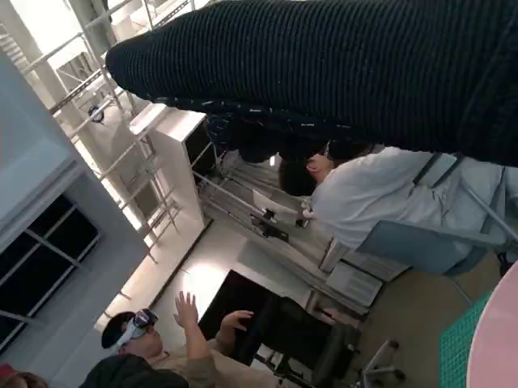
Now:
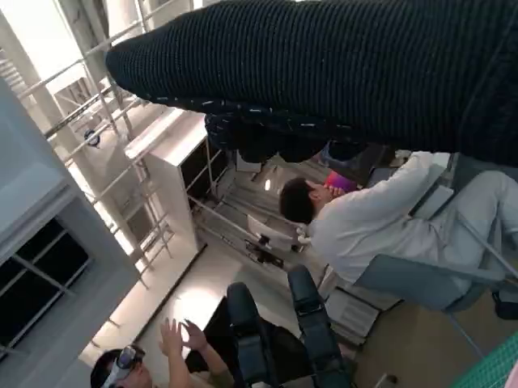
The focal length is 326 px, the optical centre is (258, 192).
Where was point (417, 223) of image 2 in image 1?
[421, 190]
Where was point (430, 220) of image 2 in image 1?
[434, 187]
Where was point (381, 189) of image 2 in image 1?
[388, 155]
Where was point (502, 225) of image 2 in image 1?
[506, 190]
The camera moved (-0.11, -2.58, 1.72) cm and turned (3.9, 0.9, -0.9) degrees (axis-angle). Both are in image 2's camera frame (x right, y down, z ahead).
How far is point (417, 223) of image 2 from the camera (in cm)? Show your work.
Match in image 1: (421, 190)
Lens distortion: small
With the camera's turn undone = (421, 190) rotated by (-3.9, -0.9, 0.9) degrees = (415, 215)
Parallax in y = 215 - 223 = -8 px, too small to triangulate
Estimated depth ≈ 105.6 cm
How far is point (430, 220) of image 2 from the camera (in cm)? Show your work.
Match in image 1: (434, 187)
Lens distortion: small
With the camera's turn undone = (434, 187) rotated by (-3.9, -0.9, 0.9) degrees = (428, 212)
Parallax in y = 212 - 220 = -8 px, too small to triangulate
Estimated depth ≈ 109.2 cm
